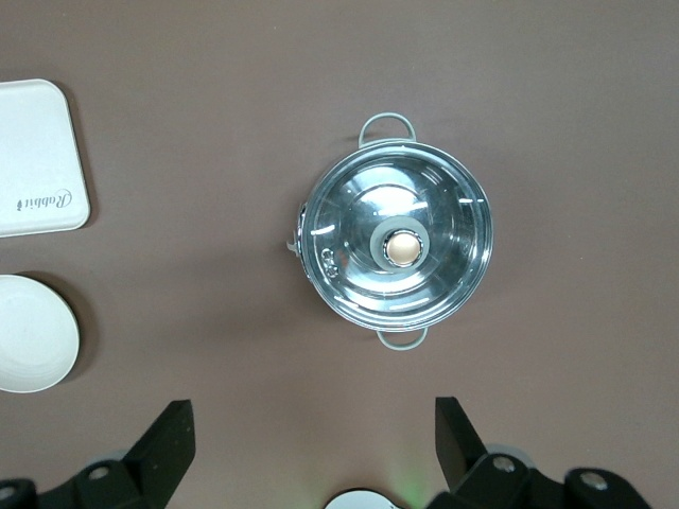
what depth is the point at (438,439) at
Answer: 14.2 centimetres
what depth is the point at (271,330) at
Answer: 67.0 centimetres
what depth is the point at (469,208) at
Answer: 53.6 centimetres
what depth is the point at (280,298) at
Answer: 66.0 centimetres
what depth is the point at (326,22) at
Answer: 58.3 centimetres
